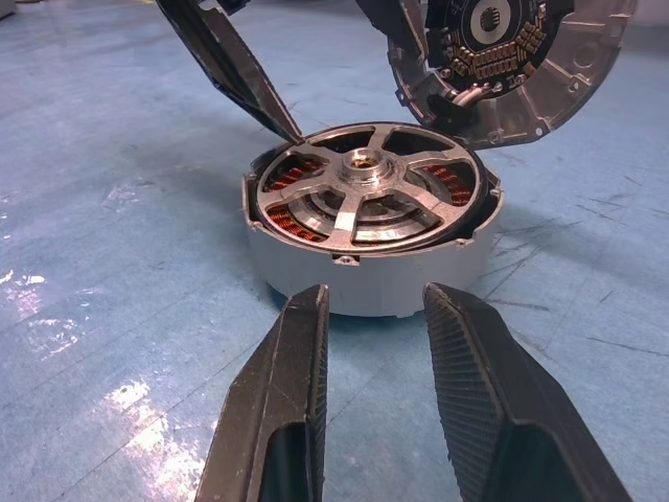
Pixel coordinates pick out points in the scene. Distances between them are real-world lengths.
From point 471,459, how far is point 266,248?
0.09m

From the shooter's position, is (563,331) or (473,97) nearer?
(563,331)

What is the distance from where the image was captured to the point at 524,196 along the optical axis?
0.20 meters

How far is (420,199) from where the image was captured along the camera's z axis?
135 millimetres

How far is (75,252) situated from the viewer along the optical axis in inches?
7.03

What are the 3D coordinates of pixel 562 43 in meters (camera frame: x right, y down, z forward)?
(0.077, -0.069, 0.135)

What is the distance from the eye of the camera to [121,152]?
255 mm

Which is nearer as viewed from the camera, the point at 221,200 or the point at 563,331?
the point at 563,331

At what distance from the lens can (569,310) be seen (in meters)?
0.14

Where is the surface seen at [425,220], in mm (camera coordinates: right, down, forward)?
(31, -10, 132)

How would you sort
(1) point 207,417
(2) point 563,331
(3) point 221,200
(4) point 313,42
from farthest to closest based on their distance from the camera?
(4) point 313,42 → (3) point 221,200 → (2) point 563,331 → (1) point 207,417

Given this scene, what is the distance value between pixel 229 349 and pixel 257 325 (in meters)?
0.01

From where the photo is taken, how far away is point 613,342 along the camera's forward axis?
0.13 meters

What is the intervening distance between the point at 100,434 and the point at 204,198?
0.12m

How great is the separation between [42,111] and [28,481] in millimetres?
304

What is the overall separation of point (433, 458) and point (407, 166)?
0.309ft

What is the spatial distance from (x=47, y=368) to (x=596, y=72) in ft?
0.66

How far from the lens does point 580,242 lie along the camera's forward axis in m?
0.17

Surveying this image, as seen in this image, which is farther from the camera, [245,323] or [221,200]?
[221,200]

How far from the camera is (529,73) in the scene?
14.8 cm

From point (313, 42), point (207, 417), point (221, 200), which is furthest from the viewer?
point (313, 42)

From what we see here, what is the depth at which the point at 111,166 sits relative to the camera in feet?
0.79

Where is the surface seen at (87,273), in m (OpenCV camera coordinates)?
(-0.099, 0.009, 0.168)
